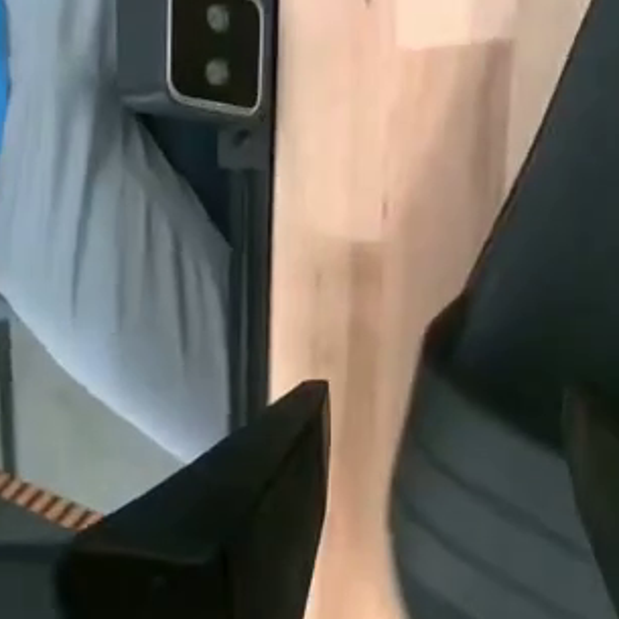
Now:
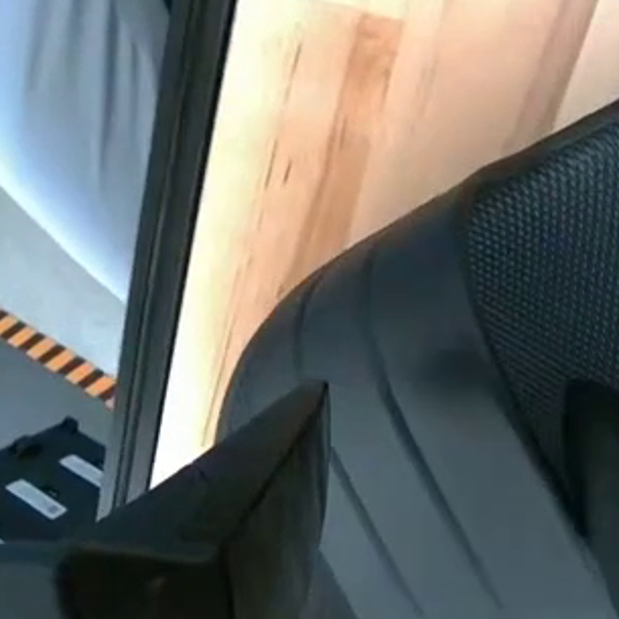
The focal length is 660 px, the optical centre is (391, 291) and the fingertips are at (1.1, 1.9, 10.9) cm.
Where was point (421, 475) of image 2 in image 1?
[444, 551]
